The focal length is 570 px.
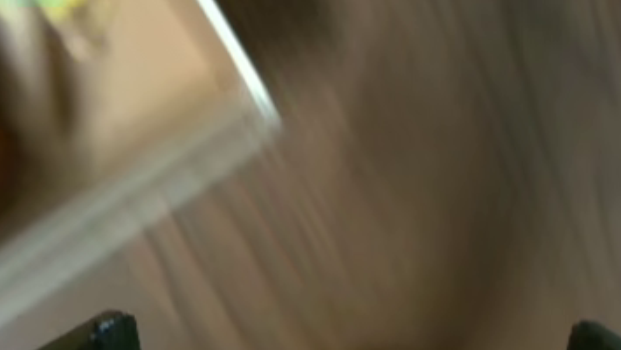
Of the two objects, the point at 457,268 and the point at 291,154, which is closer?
the point at 291,154

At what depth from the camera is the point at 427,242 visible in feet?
1.078

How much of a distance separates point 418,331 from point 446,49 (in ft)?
0.546

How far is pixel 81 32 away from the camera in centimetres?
24.1

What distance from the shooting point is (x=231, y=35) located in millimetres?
266

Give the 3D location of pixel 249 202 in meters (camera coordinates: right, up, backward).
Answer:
(-0.030, -0.013, -0.290)

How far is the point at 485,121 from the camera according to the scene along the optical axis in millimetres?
322

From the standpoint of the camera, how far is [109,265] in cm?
27.5

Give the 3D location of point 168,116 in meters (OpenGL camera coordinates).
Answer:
(-0.065, 0.027, -0.265)

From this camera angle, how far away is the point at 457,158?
0.322m

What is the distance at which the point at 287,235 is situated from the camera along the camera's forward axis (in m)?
0.300

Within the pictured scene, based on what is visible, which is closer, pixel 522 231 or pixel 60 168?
pixel 60 168

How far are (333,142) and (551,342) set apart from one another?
21.6cm

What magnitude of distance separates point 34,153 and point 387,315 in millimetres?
204

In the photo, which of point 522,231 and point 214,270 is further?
point 522,231

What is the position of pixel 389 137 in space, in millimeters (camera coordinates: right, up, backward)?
(43, 20, -306)

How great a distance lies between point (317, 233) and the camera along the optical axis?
30.5cm

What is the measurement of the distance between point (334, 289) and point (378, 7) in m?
0.153

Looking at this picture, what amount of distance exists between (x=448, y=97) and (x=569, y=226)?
0.129m

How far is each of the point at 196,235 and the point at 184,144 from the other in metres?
0.046

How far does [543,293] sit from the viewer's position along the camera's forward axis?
1.200 ft

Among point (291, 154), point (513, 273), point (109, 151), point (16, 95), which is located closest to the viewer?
point (16, 95)

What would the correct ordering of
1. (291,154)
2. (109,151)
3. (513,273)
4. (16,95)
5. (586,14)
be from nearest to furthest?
(16,95) → (109,151) → (291,154) → (586,14) → (513,273)
